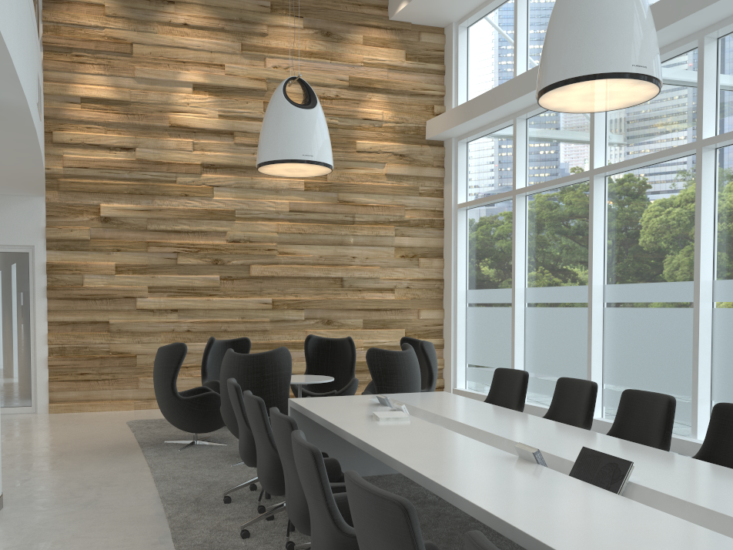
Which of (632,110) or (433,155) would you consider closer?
(632,110)

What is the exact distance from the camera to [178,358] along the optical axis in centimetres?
707

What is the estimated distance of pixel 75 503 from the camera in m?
5.19

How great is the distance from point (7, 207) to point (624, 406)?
8603 millimetres

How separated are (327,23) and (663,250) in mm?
6400

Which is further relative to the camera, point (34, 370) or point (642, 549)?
point (34, 370)

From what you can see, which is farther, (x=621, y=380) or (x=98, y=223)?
(x=98, y=223)

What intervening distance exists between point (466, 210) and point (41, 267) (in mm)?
6570

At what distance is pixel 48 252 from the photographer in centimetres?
972

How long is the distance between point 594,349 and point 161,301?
20.1ft

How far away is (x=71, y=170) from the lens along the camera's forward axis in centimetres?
985

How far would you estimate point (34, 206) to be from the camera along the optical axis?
31.8 feet

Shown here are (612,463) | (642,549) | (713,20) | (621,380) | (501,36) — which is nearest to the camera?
(642,549)

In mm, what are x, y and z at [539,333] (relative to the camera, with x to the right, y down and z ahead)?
(2421, 818, 9571)

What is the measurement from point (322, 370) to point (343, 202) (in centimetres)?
304

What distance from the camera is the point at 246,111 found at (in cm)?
1063

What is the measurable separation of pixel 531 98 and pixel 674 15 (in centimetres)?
254

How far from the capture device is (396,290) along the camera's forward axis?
37.0 ft

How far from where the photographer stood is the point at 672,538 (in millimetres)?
2332

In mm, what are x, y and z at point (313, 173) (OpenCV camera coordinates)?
(-619, -1178, 8103)

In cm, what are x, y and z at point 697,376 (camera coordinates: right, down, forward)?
(335, 103, 690)

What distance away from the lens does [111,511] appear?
498cm

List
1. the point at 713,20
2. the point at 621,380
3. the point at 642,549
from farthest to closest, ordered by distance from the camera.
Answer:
the point at 621,380 > the point at 713,20 > the point at 642,549
